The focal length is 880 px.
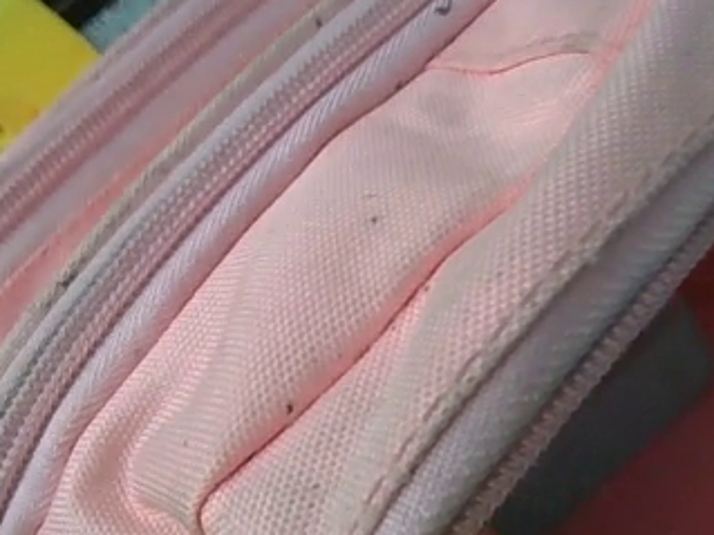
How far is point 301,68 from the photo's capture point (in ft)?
0.384

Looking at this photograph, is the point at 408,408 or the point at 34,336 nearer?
the point at 408,408

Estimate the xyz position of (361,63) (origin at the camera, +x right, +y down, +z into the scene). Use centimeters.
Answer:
(0.0, -2.7, 11.7)

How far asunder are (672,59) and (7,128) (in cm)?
15.5

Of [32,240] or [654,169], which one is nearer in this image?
[654,169]

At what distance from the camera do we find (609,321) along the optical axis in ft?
0.267

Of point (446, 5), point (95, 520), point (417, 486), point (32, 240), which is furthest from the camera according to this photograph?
point (32, 240)

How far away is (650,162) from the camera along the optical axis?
85 mm

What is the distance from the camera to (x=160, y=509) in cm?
9.2

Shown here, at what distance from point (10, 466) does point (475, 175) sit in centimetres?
6.6

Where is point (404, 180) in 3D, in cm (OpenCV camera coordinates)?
(0.5, -1.0, 10.2)

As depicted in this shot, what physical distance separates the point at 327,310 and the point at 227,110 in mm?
39

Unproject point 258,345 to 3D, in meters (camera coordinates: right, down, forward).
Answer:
(-0.010, 0.008, 0.092)

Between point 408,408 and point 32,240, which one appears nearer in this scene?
point 408,408

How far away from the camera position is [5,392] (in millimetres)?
105

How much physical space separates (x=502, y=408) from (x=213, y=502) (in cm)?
3.0

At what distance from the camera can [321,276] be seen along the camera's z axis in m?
0.095

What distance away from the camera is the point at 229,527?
3.18 inches

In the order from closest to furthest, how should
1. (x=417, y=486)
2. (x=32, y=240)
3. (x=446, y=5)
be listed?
(x=417, y=486), (x=446, y=5), (x=32, y=240)

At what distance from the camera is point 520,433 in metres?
0.077

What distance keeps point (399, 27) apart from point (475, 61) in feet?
0.039

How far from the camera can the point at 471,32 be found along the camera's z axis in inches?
4.69

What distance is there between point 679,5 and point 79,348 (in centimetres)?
7.9
